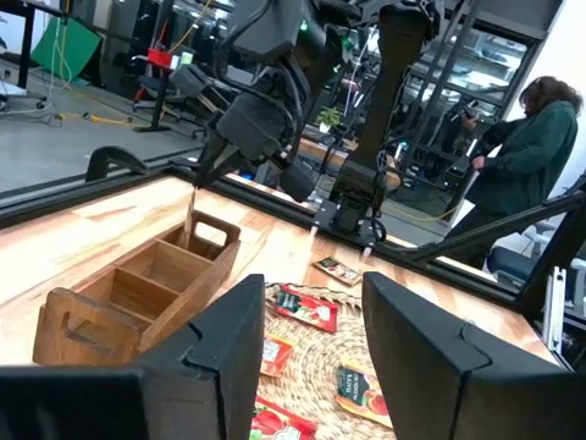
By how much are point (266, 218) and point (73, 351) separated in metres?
0.50

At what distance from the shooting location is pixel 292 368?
14.56 inches

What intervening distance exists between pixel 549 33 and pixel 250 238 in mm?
4398

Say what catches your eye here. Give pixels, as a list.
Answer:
- table (425,293)

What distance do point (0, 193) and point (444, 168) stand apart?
343.6cm

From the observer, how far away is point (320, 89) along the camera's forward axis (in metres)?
0.40

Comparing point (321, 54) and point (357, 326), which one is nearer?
point (321, 54)

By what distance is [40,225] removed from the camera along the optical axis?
18.00 inches

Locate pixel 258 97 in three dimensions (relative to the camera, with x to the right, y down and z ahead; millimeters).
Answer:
(-32, -112, 362)

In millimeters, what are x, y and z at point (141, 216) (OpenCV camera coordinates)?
(-222, -4, 571)

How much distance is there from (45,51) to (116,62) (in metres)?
0.76

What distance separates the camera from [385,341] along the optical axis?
8.8 cm

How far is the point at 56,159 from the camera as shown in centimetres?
294.5

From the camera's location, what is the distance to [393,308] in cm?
8.4

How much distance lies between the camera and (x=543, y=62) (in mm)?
3849

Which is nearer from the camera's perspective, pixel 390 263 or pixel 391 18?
pixel 391 18

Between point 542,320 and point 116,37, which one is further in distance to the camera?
point 116,37

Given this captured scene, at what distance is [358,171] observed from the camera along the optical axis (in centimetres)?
70.8
